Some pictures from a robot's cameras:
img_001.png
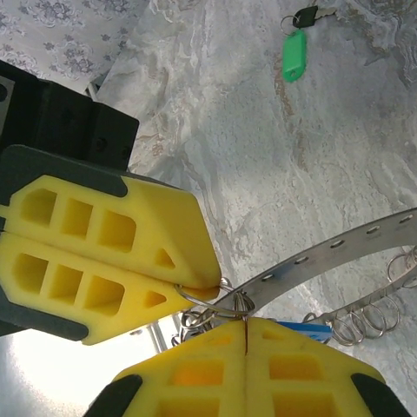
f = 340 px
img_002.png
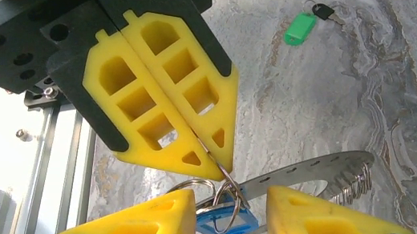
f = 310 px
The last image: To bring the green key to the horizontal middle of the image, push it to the left.
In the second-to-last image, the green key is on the right.
